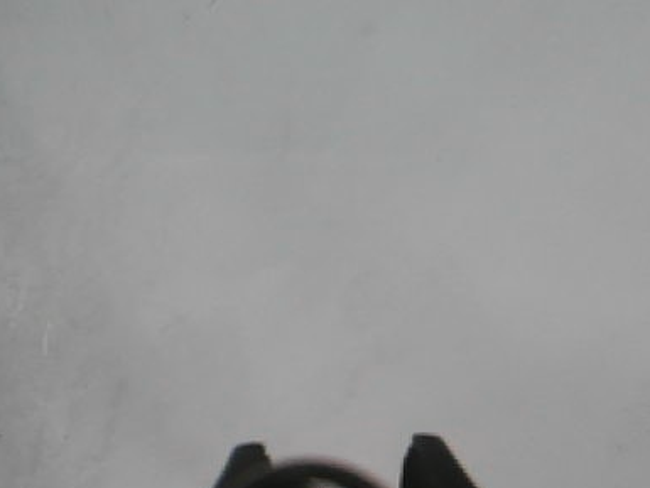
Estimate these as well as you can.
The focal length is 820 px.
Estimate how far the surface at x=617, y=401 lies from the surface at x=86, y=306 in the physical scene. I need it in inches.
6.7 inches
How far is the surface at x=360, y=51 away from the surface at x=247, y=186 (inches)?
2.5 inches
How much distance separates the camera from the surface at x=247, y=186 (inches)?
11.2 inches
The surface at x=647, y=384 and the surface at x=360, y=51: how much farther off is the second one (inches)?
3.1 inches
